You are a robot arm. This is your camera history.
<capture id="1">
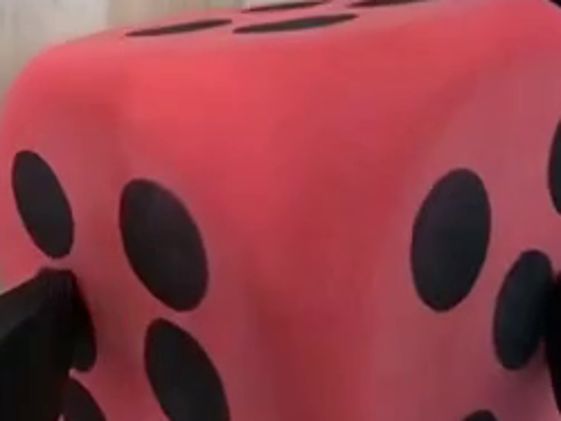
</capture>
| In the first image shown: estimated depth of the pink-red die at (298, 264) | 7.5 centimeters |
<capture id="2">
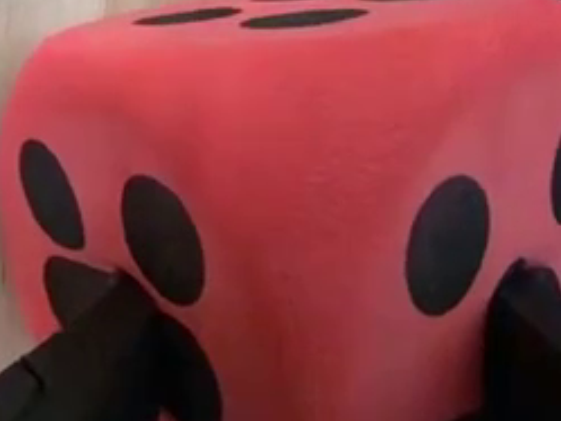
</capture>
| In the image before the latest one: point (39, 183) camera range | 10.3 centimeters |
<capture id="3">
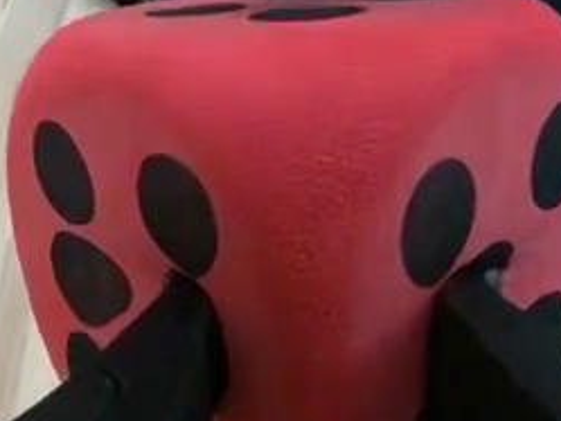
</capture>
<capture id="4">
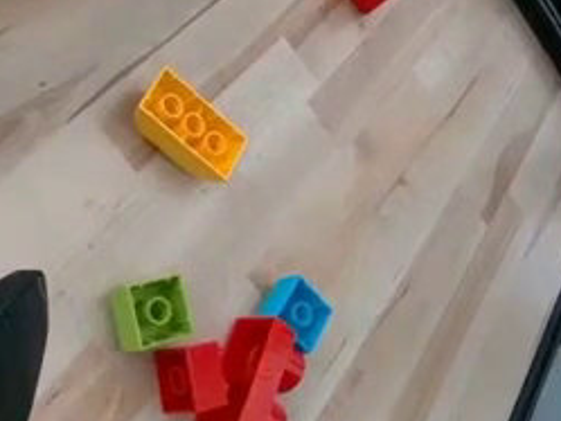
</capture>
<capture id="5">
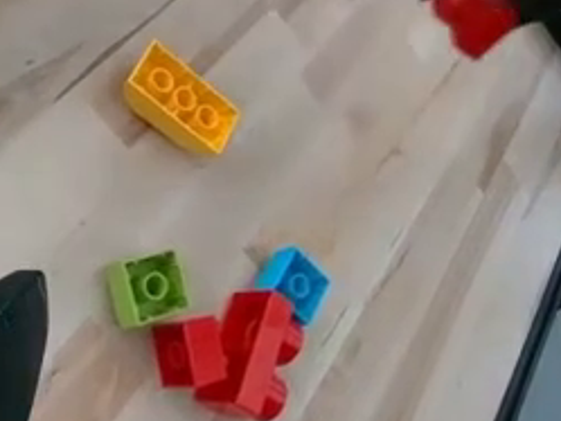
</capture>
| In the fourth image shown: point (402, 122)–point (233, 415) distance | 26.6 centimeters |
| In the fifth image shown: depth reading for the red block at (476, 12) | 38.9 centimeters |
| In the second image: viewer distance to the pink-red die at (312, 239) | 7.0 centimeters |
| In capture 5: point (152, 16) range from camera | 41.2 centimeters |
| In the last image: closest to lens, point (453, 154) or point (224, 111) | point (224, 111) |
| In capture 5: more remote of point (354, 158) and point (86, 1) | point (354, 158) |
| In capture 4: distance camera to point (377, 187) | 50.9 centimeters |
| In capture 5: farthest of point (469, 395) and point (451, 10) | point (469, 395) |
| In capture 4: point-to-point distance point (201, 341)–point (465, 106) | 31.7 centimeters |
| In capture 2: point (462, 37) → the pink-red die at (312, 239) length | 2.7 centimeters |
